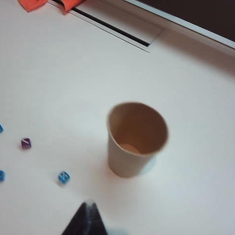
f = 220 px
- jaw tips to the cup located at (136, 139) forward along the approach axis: 20.2 cm
